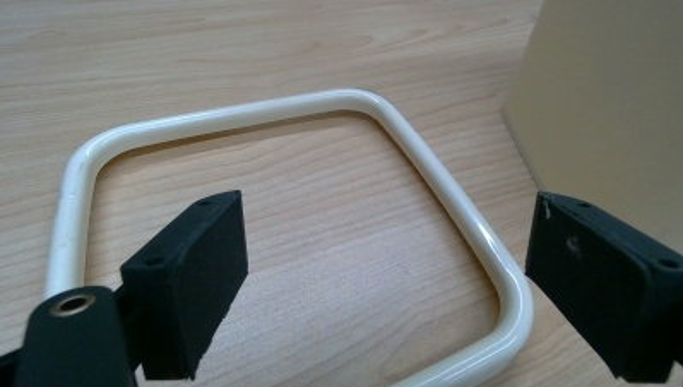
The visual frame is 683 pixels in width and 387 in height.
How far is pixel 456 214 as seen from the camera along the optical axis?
161 mm

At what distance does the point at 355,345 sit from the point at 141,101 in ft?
0.60

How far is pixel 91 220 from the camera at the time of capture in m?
0.16

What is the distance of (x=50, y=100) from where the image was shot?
0.695ft

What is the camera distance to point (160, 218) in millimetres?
164

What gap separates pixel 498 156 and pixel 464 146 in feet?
0.06

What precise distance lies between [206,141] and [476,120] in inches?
6.19

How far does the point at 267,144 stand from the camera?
0.651ft

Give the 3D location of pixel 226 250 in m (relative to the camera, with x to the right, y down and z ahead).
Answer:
(-0.027, 0.014, 0.089)

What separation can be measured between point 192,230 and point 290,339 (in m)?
0.07

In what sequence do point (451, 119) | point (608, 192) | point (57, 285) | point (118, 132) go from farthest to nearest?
point (451, 119), point (118, 132), point (608, 192), point (57, 285)

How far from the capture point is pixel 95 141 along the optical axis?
171mm

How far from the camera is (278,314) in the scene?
0.14 m

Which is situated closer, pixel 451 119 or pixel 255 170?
pixel 255 170

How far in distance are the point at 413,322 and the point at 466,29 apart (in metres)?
0.26

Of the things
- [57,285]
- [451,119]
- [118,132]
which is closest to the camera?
[57,285]

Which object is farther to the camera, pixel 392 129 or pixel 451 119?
pixel 451 119

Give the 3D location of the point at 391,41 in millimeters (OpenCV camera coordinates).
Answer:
(38, -116, 284)

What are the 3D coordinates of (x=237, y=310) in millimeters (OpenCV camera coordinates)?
(-39, 44, 139)

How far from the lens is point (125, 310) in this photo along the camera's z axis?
0.219 feet

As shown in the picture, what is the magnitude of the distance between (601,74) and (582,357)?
113 mm

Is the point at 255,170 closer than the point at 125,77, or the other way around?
the point at 255,170

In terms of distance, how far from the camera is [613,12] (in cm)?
14.4
